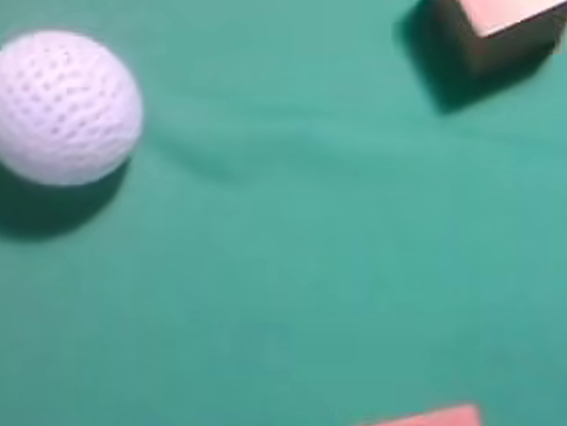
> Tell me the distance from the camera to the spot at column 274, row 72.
29.9 cm
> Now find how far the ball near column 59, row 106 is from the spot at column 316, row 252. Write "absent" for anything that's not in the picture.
7.8 cm
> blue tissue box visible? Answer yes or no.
no
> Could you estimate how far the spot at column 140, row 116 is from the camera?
27.7 cm
